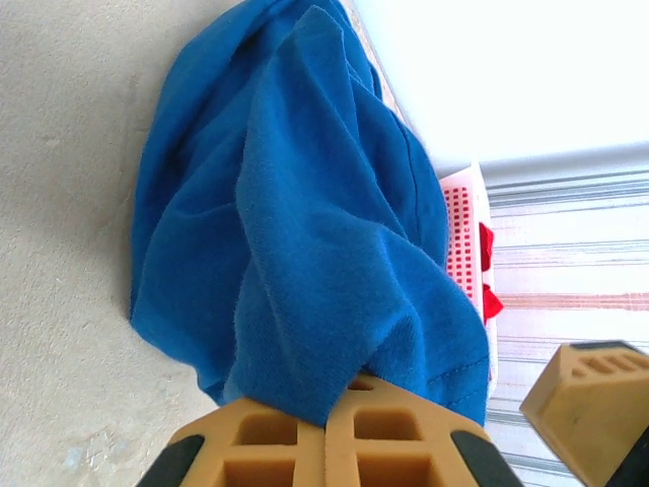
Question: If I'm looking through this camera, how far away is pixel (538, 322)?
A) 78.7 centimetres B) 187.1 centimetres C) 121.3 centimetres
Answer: A

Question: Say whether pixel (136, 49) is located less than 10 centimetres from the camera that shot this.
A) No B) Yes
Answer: A

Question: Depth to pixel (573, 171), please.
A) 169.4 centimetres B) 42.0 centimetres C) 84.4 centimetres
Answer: C

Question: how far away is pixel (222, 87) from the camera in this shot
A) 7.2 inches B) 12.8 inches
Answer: A

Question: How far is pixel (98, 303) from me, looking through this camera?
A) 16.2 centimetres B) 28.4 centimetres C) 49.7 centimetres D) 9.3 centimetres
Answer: A

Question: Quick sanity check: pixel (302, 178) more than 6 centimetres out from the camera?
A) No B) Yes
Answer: B

